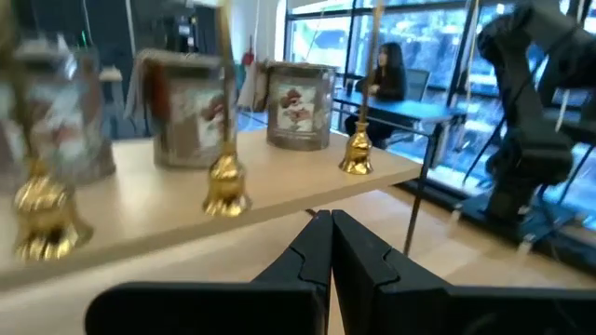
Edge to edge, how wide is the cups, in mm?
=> 74 mm
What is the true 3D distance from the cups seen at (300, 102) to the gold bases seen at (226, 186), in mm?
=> 156 mm
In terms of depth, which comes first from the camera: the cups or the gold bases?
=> the gold bases
